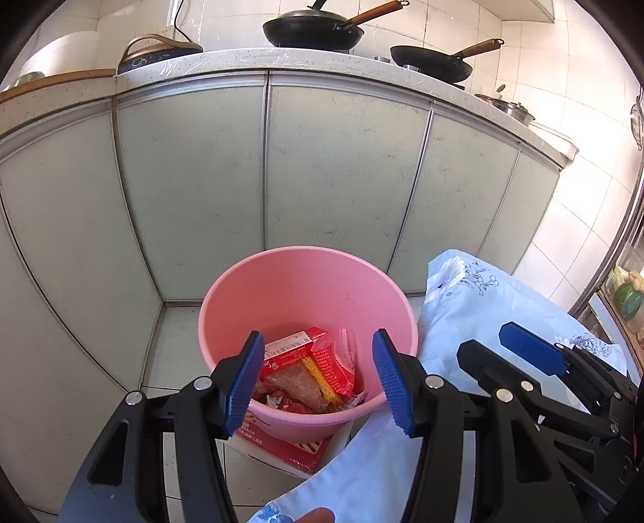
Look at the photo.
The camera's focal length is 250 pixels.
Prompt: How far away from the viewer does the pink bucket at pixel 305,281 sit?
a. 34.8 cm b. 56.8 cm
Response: a

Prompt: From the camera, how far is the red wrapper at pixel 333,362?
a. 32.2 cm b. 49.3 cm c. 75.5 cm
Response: a

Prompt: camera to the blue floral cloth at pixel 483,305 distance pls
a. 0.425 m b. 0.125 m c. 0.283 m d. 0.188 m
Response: c

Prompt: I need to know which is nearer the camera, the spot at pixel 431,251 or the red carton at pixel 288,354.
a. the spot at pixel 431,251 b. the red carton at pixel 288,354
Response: b

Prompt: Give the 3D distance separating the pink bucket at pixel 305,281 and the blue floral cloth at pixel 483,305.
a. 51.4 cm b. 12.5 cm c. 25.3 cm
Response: c

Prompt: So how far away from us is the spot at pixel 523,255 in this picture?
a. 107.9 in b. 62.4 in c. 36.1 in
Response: c

